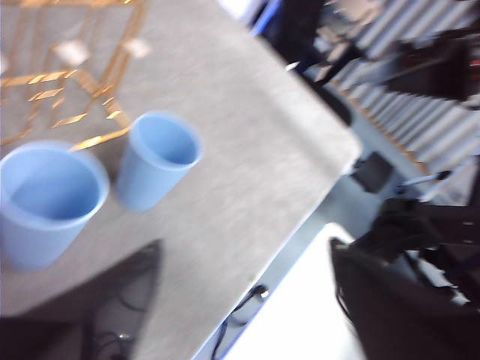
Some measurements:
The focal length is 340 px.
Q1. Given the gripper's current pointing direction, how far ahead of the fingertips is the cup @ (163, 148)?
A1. 30.0 cm

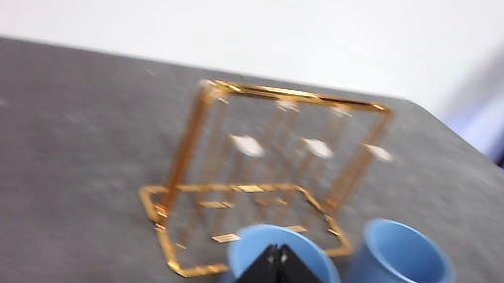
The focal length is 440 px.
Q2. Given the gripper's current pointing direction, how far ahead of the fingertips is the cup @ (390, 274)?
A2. 20.2 cm

